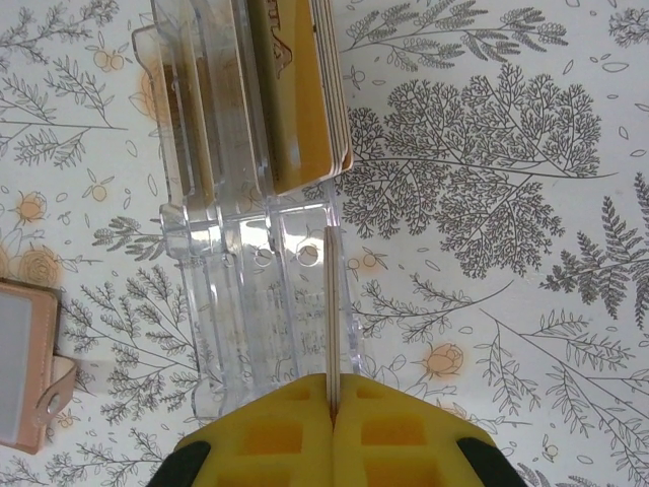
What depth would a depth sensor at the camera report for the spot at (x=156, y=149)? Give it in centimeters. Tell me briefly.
I'd say 22.7cm.
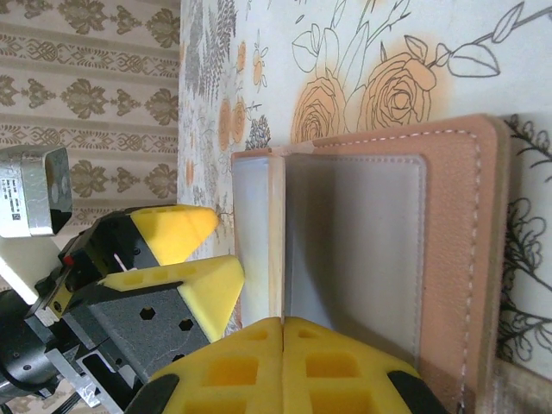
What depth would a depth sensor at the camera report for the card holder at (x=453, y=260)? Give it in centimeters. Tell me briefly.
I'd say 6.1cm.
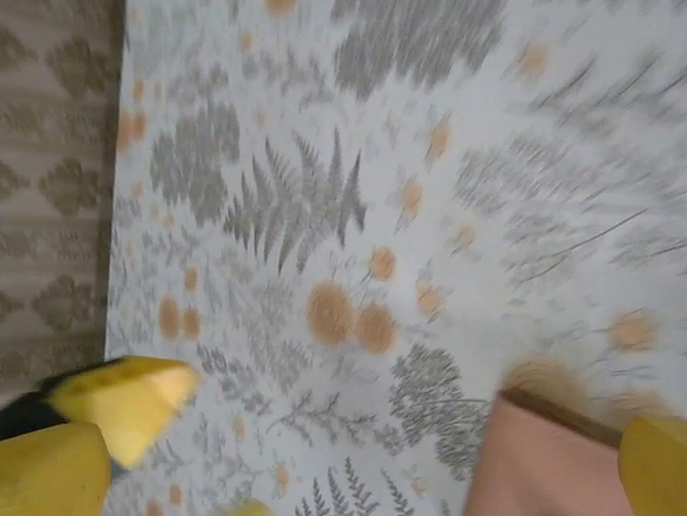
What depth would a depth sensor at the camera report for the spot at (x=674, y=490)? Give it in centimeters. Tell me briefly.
I'd say 7.9cm.
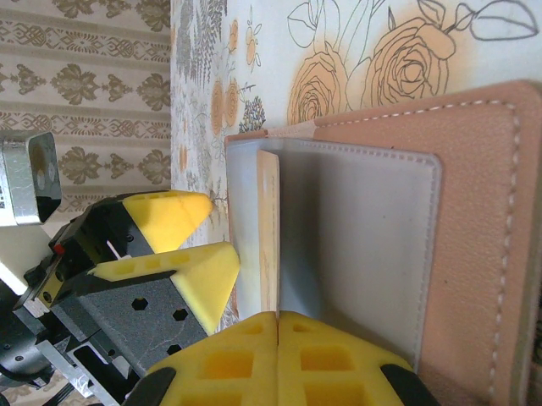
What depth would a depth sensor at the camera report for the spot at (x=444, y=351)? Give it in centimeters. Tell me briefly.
I'd say 6.0cm.
